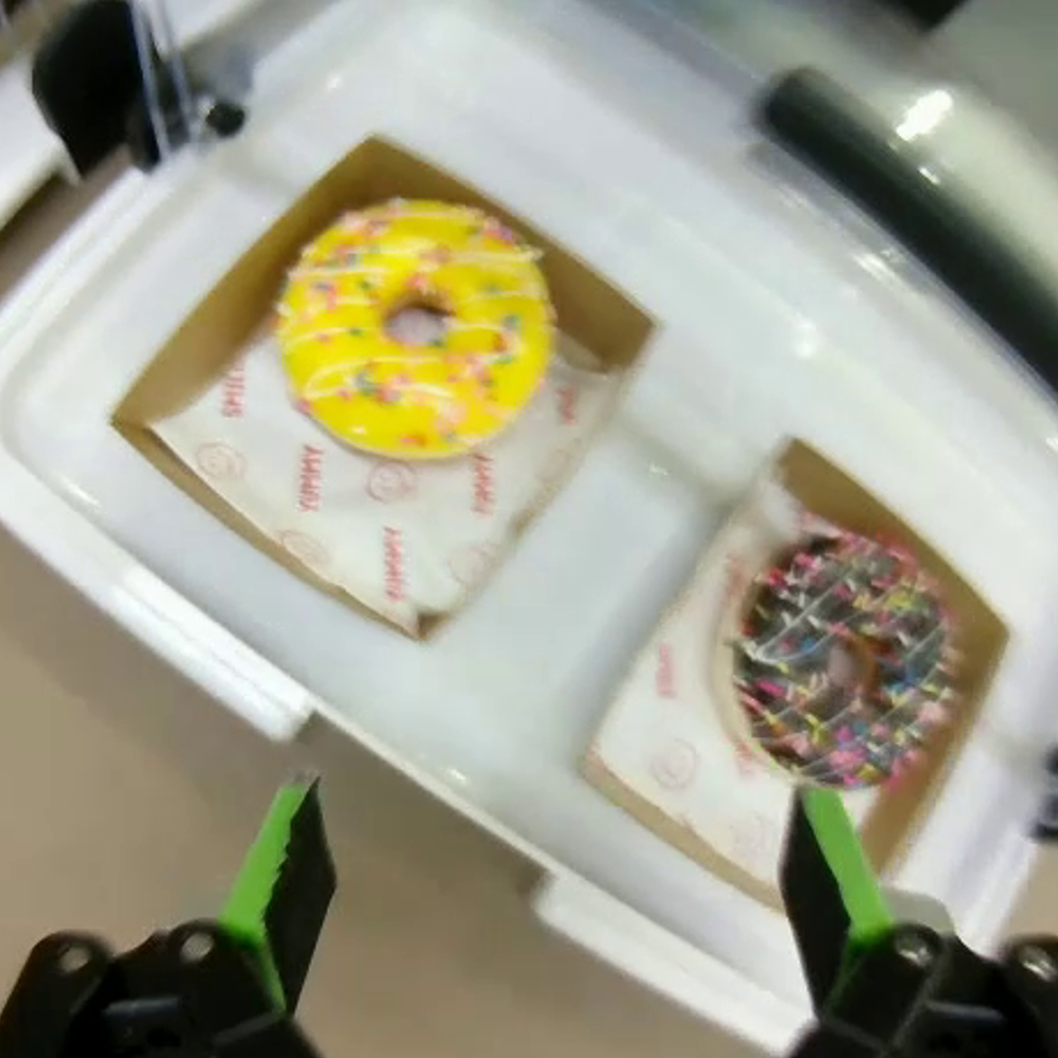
The yellow sprinkled donut at column 397, row 399 measures 9 cm across.
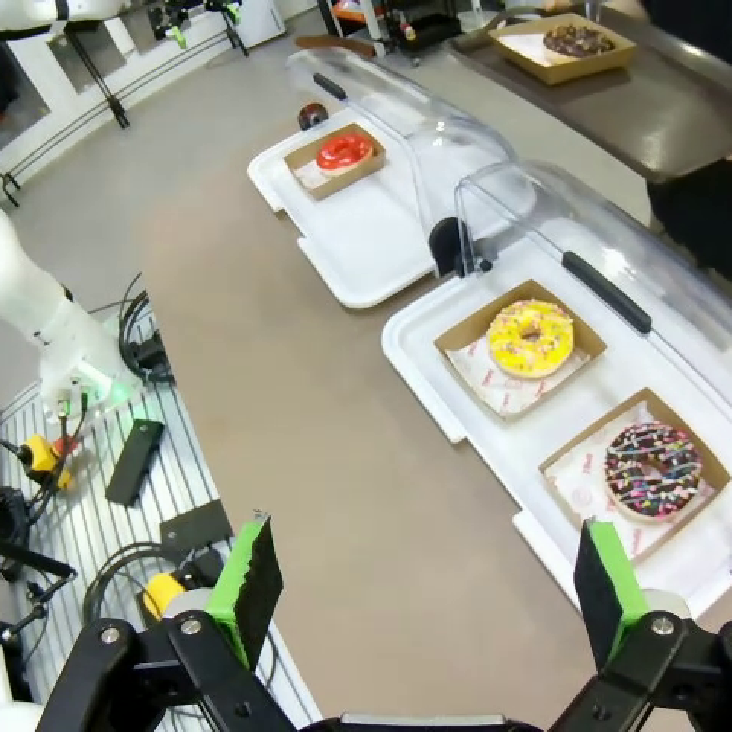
The yellow donut at column 531, row 334 measures 9 cm across.
